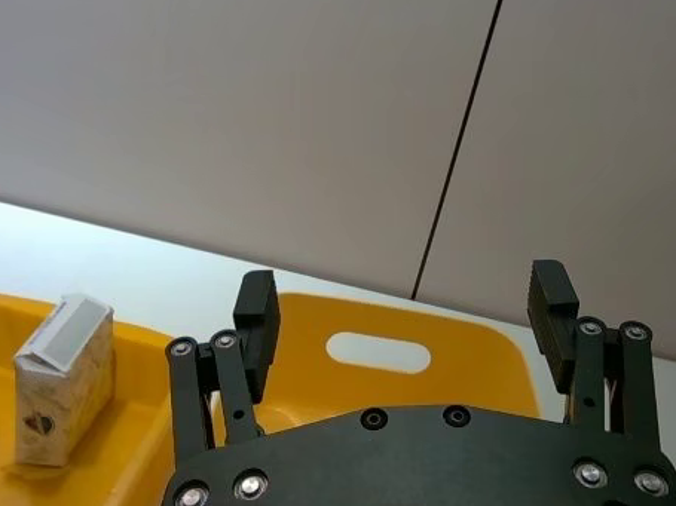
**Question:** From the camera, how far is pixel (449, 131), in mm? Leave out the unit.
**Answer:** 516

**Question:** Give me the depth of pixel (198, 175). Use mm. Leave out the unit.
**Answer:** 606

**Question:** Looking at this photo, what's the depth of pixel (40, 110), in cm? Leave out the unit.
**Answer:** 60.0

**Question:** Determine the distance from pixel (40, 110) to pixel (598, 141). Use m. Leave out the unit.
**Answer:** 0.538

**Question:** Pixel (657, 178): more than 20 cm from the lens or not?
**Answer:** Yep.

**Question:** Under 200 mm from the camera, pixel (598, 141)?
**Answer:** Nope.

